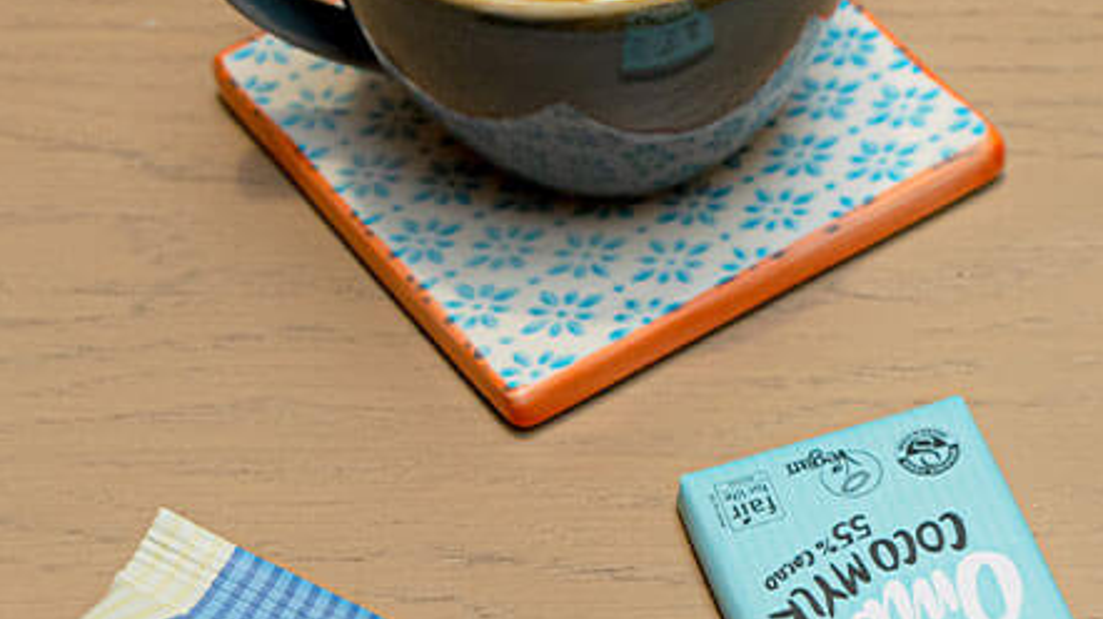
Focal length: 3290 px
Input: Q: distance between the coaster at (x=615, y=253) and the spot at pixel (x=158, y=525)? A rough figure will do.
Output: Roughly 10 centimetres.
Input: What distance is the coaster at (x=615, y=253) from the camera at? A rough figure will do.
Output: That's 57 centimetres.
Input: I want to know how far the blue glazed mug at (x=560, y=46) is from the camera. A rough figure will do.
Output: About 53 centimetres from the camera.
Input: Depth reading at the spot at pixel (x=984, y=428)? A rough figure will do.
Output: That's 55 centimetres.
